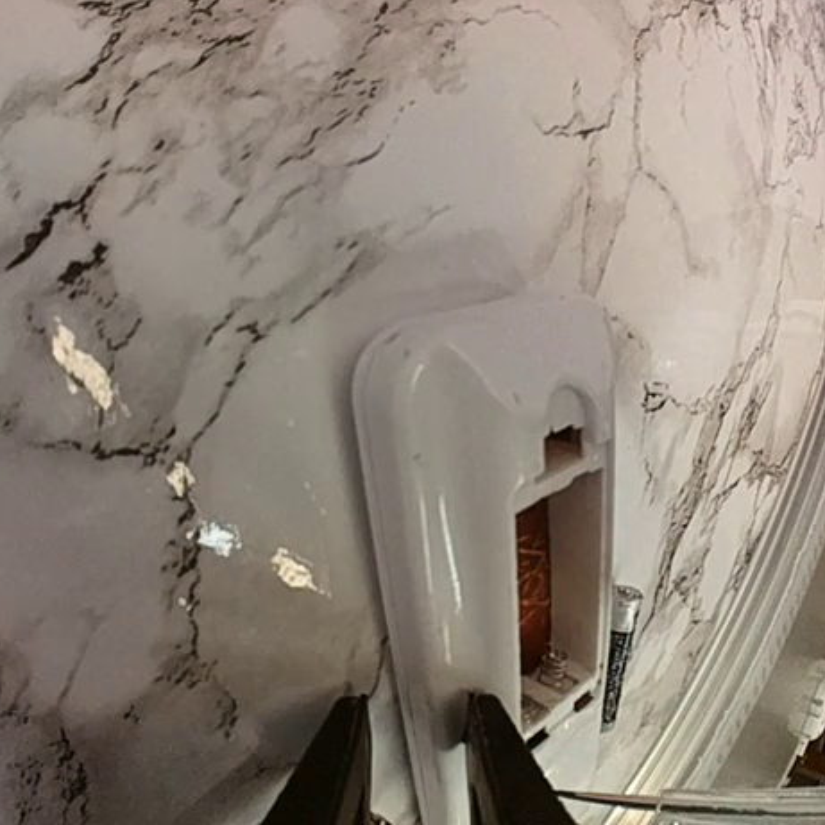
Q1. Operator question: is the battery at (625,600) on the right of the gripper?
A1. yes

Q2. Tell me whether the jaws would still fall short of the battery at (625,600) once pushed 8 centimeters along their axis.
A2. no

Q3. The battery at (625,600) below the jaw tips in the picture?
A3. no

